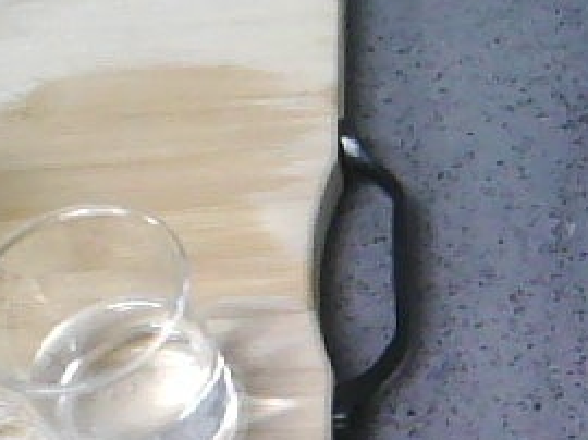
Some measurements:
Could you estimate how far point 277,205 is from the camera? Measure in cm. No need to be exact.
32 cm

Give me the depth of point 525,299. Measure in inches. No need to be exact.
12 in

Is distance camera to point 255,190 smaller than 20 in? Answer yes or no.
yes

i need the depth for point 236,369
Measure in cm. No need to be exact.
29 cm

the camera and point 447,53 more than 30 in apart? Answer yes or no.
no

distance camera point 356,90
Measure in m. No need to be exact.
0.38 m

